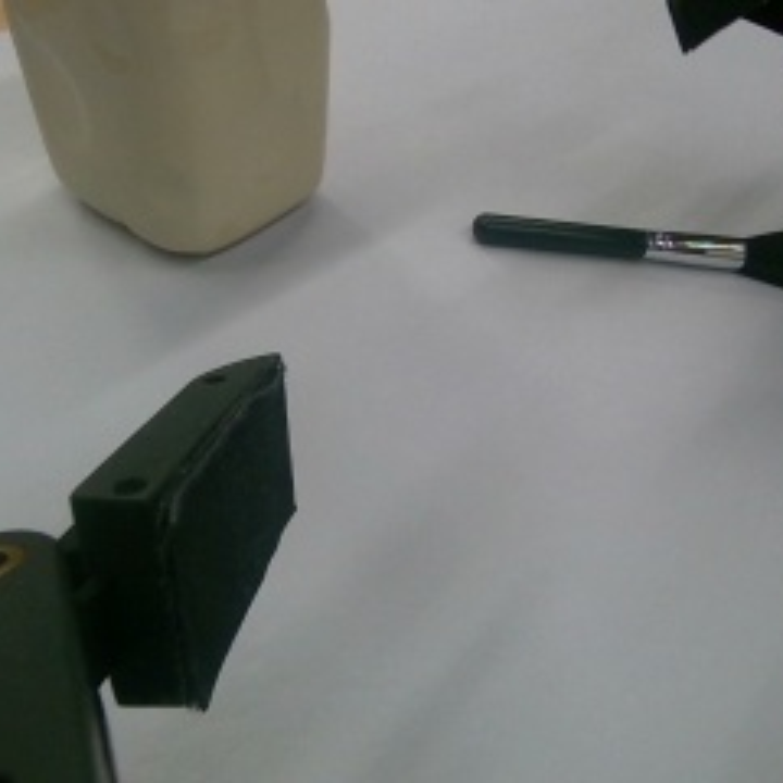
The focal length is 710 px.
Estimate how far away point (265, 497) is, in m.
0.09
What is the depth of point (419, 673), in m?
0.17
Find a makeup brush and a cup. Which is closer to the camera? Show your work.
Makeup brush: at (637, 246), depth ≈ 29.9 cm
Cup: at (181, 112), depth ≈ 20.9 cm
Depths: 20.9 < 29.9
Answer: cup
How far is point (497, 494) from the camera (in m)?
0.21
